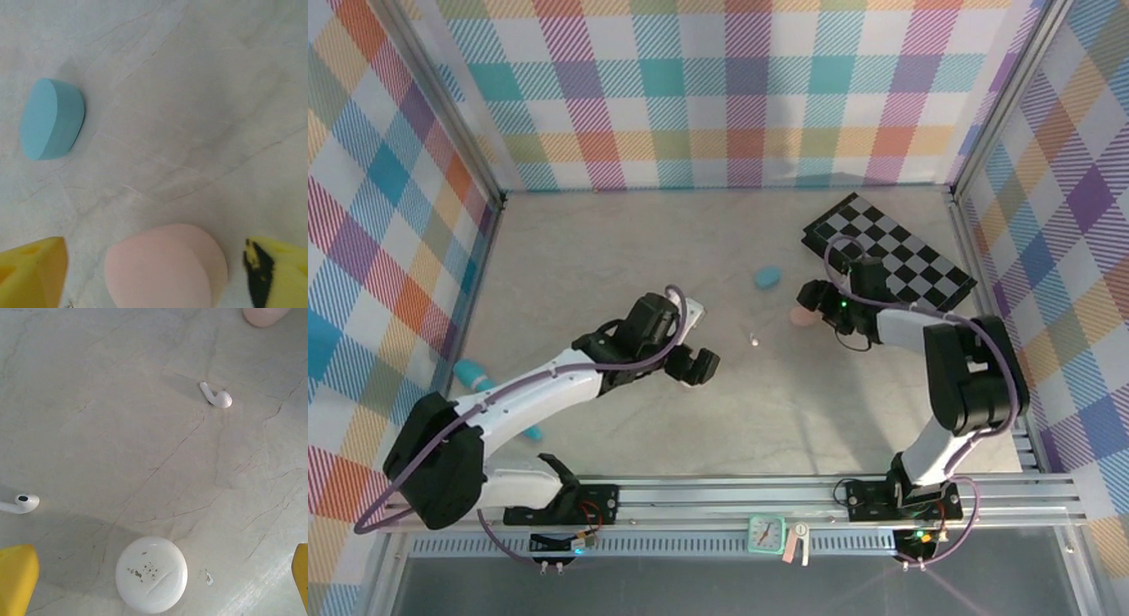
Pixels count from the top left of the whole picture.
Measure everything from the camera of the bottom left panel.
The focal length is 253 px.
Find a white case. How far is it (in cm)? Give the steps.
Location: (151, 574)
Edges: (115, 575), (187, 575)
Size in the image = 187 − 115 = 72 px
True size ≈ 4.9 cm
Depth = focal length × true size / size in the image = 253 × 4.9 / 72 = 17.2 cm
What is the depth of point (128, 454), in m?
0.205
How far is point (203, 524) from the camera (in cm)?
19.8
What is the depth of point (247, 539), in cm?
19.8
